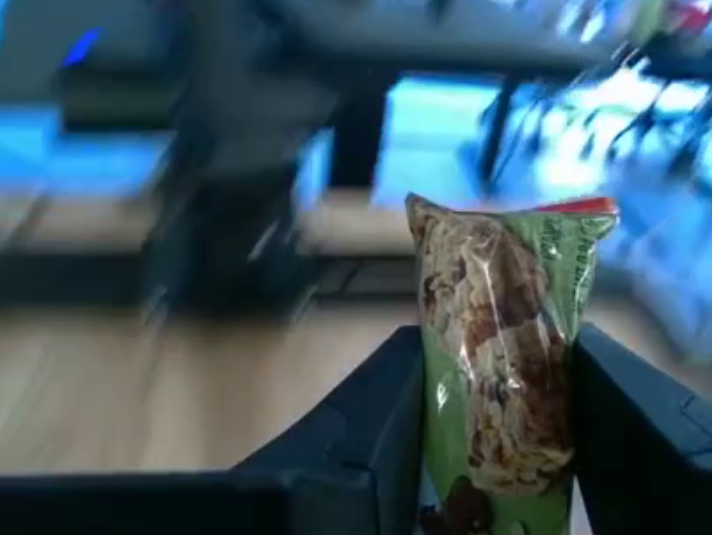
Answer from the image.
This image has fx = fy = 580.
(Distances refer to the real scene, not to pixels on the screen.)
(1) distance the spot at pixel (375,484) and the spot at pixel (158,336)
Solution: roughly 39.9 cm
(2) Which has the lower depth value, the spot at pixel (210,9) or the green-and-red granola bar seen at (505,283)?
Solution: The green-and-red granola bar seen at (505,283) is nearer the lens.
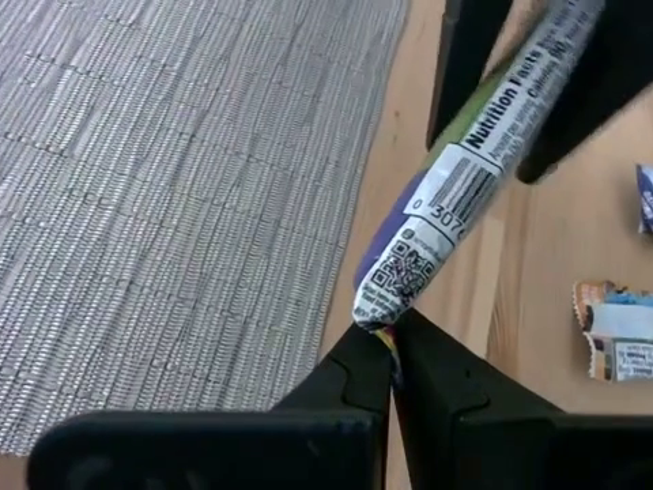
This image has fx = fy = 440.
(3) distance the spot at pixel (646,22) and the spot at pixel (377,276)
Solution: roughly 8.3 cm
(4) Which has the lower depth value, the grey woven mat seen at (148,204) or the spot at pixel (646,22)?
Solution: The spot at pixel (646,22) is nearer the lens.
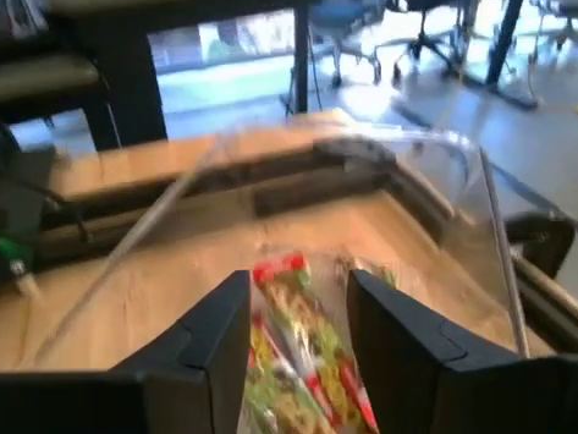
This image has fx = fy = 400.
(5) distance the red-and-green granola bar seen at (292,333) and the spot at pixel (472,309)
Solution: roughly 12.2 cm
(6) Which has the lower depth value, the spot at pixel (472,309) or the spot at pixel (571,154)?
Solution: The spot at pixel (472,309) is nearer the lens.
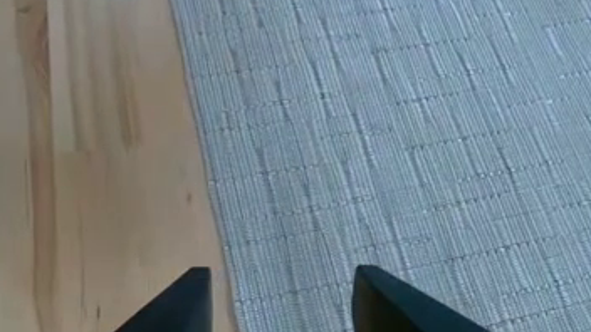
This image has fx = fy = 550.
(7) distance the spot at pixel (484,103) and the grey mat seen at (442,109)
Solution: roughly 2.3 cm
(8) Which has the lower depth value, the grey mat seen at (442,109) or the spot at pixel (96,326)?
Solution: The spot at pixel (96,326) is nearer the lens.
